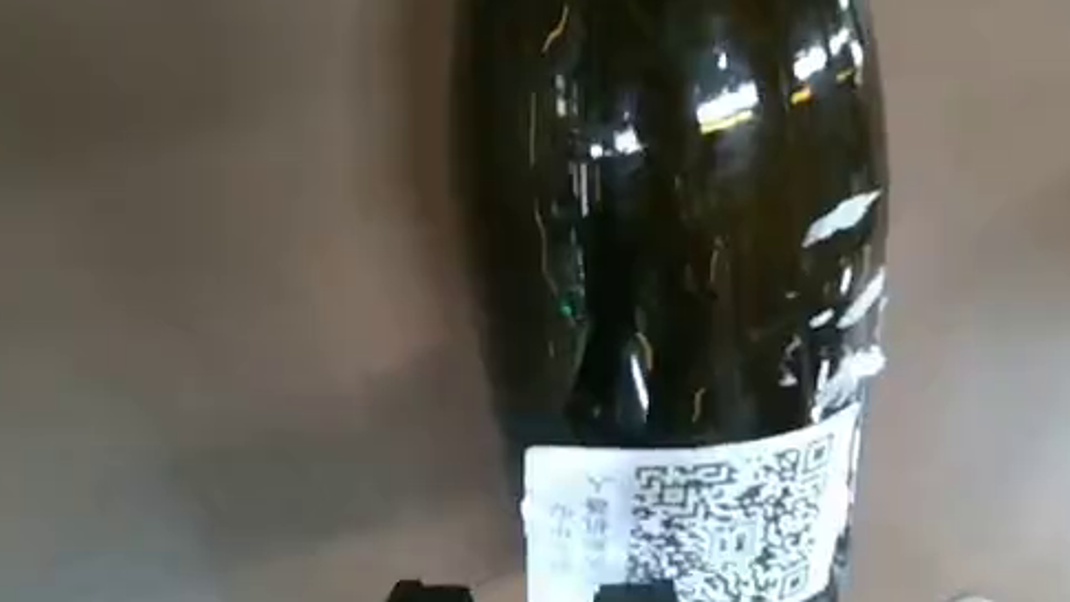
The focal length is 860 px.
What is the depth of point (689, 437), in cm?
15.5
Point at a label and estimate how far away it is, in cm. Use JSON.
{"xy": [713, 517], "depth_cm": 16.5}
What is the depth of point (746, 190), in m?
0.138
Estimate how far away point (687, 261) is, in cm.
14.1
